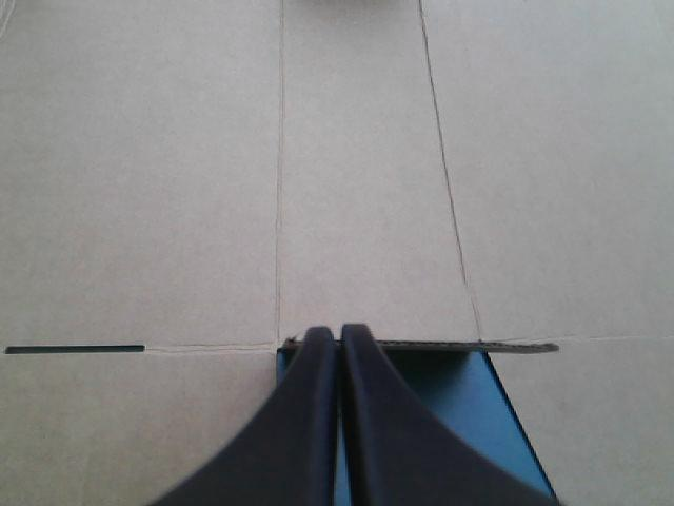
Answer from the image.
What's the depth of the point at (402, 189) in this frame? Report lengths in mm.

297 mm.

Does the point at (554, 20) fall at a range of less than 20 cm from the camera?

No.

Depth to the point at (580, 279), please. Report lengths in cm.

28.7 cm.

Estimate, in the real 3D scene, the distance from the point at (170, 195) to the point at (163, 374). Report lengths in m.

0.091 m.

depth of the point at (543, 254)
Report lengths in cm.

29.1 cm.

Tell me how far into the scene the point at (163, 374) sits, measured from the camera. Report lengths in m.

0.233 m.

